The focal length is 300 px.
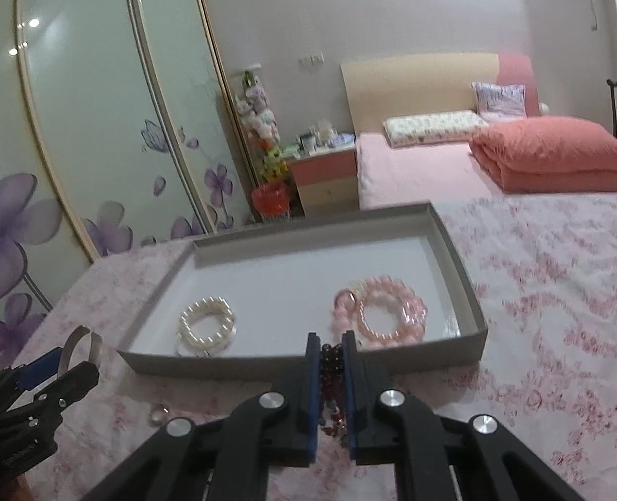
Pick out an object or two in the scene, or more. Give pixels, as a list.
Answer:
- dark red bead strand [331, 380]

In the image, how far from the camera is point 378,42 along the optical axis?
68.24 inches

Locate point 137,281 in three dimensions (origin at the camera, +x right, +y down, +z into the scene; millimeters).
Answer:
(-281, 46, 434)

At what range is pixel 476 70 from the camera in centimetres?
162.5

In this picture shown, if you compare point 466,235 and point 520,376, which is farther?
point 466,235

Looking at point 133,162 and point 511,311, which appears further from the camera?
point 133,162

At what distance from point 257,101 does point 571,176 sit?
1.918 meters

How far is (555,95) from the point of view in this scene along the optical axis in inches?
61.51

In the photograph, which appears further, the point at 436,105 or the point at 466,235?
the point at 436,105

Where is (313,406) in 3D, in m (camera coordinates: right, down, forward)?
(0.001, 0.043, 0.076)

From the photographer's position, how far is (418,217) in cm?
34.1

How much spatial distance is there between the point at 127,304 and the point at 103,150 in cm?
100.0

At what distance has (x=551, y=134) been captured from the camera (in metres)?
0.837

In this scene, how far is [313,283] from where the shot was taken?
313 millimetres

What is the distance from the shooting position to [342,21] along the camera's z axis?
168.7cm

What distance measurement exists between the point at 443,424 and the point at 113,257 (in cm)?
70.1

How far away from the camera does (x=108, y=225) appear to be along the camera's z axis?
102.7 cm

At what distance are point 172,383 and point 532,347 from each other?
0.309 metres
